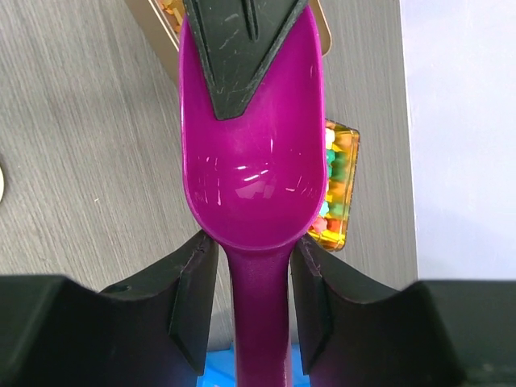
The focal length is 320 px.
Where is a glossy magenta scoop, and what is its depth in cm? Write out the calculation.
Position in the image: (255, 165)
Endpoints: (188, 201), (323, 195)
Size in pixels = sqrt((323 - 188)^2 + (201 - 195)^2) = 135 px
Physical size: about 5.2 cm
Depth = focal length * physical size / size in pixels = 320 * 5.2 / 135 = 12.3 cm
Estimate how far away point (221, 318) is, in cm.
40.2
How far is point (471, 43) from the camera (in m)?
0.461
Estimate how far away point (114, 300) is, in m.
0.043
